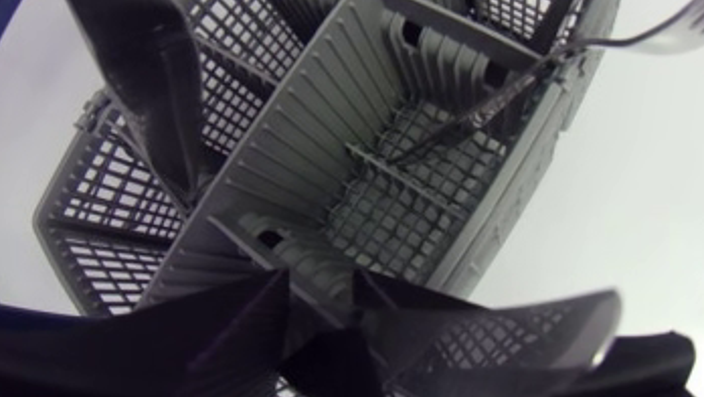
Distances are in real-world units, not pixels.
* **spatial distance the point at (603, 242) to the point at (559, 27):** 111 mm
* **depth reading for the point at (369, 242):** 232 mm
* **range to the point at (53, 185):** 171 mm
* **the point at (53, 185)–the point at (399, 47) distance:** 159 mm
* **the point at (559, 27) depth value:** 176 mm
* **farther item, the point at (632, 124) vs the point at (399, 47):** the point at (632, 124)
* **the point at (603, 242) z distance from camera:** 213 mm
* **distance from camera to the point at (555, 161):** 227 mm
